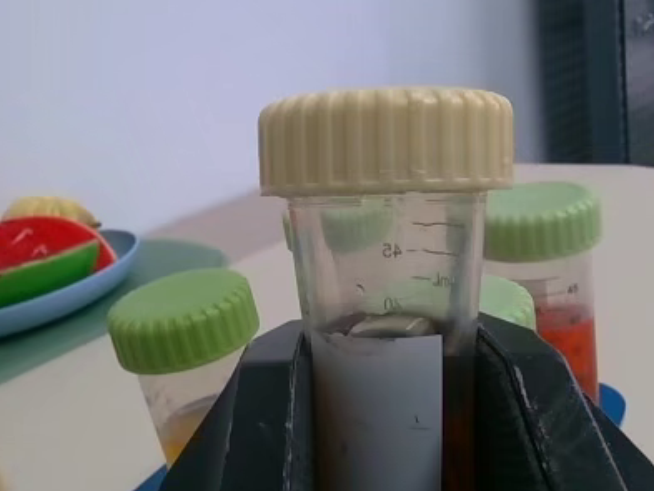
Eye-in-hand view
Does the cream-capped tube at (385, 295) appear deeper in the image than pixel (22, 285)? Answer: No.
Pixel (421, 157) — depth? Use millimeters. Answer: 74 millimeters.
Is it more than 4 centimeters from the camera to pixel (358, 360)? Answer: Yes.
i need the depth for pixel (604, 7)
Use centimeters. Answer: 111.9 centimeters.
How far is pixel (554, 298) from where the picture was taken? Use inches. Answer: 6.6 inches.
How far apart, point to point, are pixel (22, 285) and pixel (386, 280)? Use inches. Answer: 17.6 inches.
